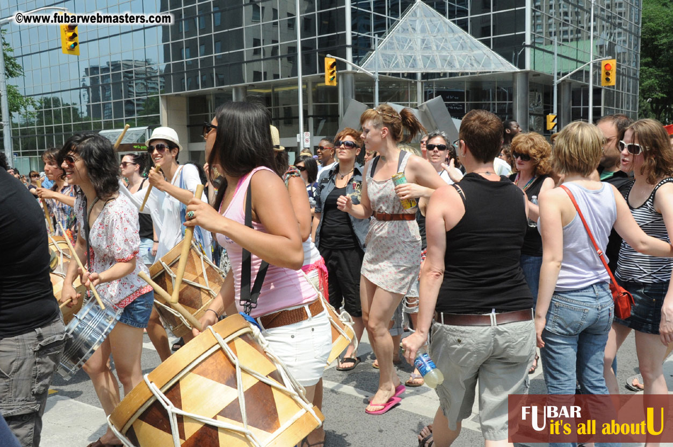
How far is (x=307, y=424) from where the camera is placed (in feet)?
7.49

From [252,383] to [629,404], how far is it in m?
3.37

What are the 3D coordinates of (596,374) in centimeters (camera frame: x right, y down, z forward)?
(148, 86, 337)

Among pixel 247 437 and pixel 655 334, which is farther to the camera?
pixel 655 334

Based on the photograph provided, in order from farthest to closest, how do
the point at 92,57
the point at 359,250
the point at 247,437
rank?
1. the point at 92,57
2. the point at 359,250
3. the point at 247,437

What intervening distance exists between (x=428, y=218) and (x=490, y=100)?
1334 inches

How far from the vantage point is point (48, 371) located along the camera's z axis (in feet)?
8.85

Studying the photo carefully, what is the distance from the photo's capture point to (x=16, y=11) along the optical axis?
156 ft

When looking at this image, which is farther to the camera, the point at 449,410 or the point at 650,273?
the point at 650,273

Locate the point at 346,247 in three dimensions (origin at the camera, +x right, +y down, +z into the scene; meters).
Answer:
(0.09, 0.23, 5.60)

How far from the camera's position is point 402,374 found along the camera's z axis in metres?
5.38

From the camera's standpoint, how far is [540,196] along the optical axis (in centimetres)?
331

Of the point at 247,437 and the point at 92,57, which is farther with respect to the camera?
the point at 92,57

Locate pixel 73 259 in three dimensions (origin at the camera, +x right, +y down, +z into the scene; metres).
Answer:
(-1.78, 0.24, 4.01)

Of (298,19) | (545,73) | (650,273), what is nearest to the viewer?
(650,273)

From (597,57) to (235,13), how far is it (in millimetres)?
23900

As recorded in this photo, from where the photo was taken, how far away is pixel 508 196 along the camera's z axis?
3.02m

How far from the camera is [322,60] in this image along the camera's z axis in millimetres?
31766

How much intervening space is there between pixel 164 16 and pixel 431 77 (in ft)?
52.4

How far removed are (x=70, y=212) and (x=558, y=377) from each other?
6581mm

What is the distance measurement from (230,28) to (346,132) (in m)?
32.1

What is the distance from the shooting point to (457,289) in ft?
9.78

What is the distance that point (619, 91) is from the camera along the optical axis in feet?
140
